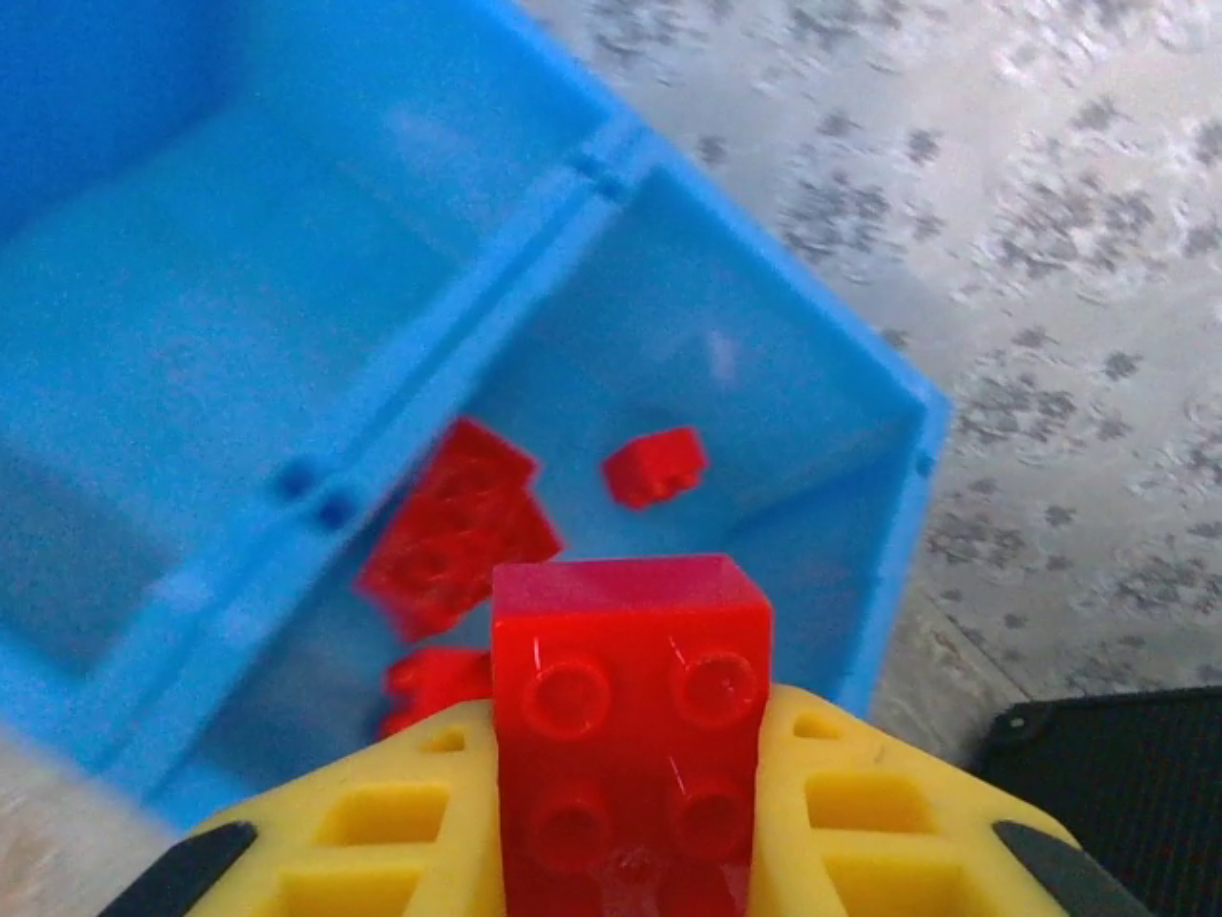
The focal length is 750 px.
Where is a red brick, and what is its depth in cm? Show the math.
Position in the image: (631, 660)
Edge pixels: (497, 736), (758, 736)
Size in pixels = 758 - 497 = 261 px
Physical size ≈ 2.8 cm
Depth = focal length × physical size / size in pixels = 750 × 2.8 / 261 = 8.0 cm
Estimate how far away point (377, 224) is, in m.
0.313
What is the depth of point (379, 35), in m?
0.259
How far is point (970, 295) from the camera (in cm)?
30.0
